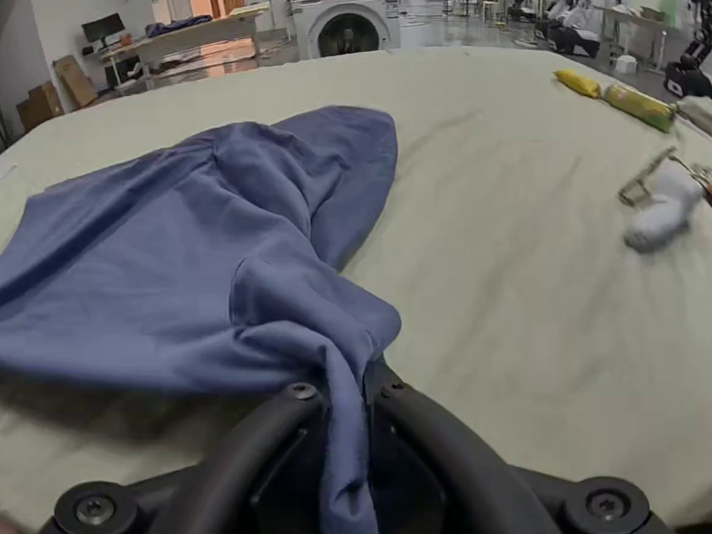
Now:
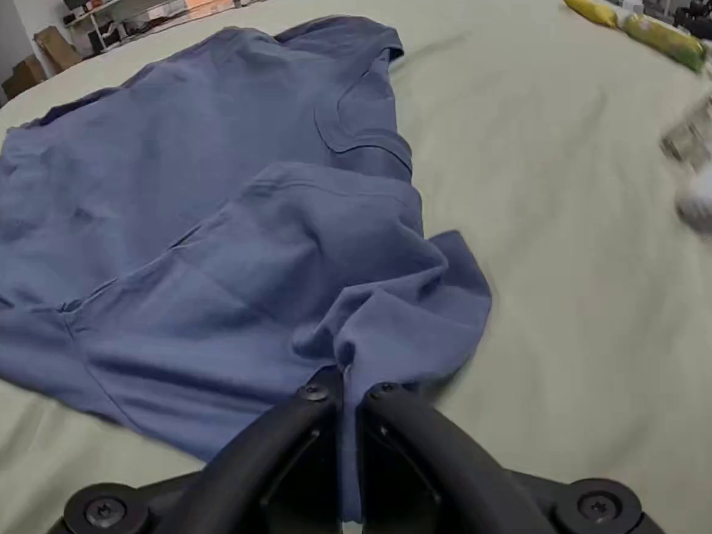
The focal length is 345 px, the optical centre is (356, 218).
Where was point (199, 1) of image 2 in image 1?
[213, 48]
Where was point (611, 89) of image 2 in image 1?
[584, 155]
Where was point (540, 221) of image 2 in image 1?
[524, 247]
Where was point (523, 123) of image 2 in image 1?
[514, 184]
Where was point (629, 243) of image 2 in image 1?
[585, 261]
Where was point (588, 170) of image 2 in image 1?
[559, 215]
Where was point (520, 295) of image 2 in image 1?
[512, 289]
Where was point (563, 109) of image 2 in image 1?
[544, 173]
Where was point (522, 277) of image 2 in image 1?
[512, 279]
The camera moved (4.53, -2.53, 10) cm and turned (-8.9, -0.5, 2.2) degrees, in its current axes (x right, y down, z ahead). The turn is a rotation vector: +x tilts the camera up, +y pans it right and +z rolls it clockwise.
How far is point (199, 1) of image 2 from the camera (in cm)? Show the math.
Match in image 1: (213, 48)
Lens distortion: too large to triangulate
Depth by eye: about 528.5 cm
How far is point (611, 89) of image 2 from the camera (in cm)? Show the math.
Match in image 1: (584, 155)
Lens distortion: too large to triangulate
Depth by eye: about 27.9 cm
